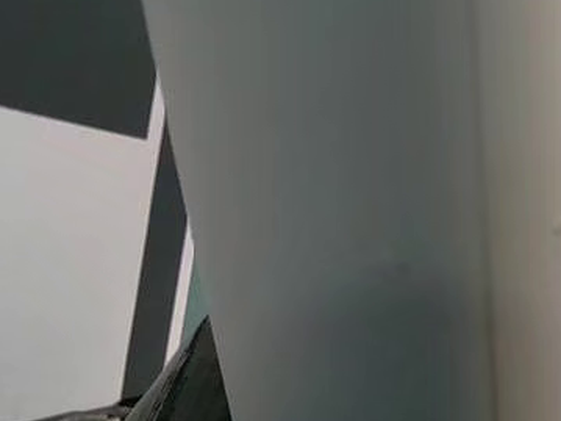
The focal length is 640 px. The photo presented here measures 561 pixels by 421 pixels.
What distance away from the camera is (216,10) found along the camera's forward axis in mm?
54

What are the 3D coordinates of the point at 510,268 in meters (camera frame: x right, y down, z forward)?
(0.020, 0.005, 0.054)

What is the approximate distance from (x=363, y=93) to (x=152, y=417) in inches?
1.50

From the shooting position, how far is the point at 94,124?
2.319 feet

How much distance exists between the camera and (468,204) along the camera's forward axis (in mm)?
52

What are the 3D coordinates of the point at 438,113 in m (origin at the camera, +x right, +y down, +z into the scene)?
(0.013, -0.008, 0.051)

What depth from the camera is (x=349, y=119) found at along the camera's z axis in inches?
2.04

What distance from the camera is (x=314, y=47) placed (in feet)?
0.168

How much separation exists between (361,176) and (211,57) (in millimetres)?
17

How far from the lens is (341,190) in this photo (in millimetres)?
53

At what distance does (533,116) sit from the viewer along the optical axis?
0.172 ft

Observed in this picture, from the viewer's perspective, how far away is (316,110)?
0.052 m
